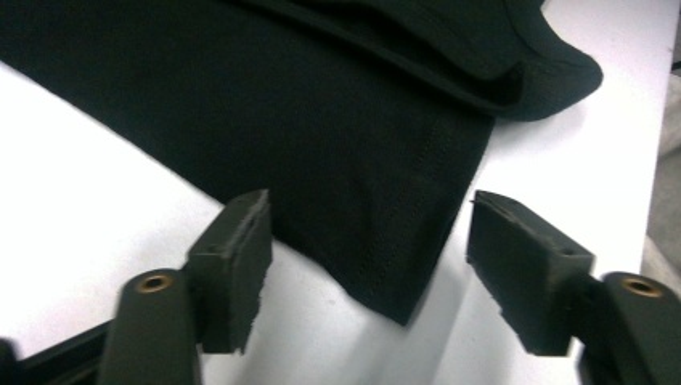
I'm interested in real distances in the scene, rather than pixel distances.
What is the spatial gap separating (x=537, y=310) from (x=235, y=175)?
3.69 inches

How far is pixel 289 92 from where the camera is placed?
0.443 feet

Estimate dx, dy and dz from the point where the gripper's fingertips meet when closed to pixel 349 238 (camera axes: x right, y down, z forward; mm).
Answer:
(-7, 7, -4)

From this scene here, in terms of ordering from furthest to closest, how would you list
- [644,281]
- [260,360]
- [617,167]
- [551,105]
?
[617,167] > [551,105] > [260,360] > [644,281]

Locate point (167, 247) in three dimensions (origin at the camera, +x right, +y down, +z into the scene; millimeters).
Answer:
(-52, 17, 106)

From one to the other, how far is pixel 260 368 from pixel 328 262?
0.112ft

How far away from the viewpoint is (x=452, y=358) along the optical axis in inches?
3.92

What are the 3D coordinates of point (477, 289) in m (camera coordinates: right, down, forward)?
(0.043, 0.030, 0.109)

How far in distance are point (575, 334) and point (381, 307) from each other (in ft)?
0.16

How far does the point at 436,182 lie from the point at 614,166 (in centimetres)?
7.9

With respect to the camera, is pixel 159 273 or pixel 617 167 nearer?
pixel 159 273

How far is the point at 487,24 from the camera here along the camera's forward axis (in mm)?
155

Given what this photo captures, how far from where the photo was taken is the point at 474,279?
11.1 cm

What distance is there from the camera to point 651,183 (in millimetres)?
138

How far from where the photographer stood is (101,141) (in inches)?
4.71

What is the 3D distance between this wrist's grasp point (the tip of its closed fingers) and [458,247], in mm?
31

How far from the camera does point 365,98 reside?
0.14 m

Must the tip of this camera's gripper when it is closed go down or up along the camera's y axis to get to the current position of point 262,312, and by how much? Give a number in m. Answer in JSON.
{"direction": "down", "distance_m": 0.027}

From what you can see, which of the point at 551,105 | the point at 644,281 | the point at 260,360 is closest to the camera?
the point at 644,281

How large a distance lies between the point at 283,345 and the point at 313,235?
33 mm

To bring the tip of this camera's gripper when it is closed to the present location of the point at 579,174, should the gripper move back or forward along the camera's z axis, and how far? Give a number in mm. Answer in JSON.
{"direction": "forward", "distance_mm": 22}

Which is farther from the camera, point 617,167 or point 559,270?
point 617,167

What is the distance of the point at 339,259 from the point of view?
107 mm

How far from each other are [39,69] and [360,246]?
0.14 meters

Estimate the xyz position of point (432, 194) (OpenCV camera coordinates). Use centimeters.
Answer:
(3.2, 0.1, 12.1)

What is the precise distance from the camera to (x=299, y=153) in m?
0.12

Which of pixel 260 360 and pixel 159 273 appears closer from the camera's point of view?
pixel 159 273
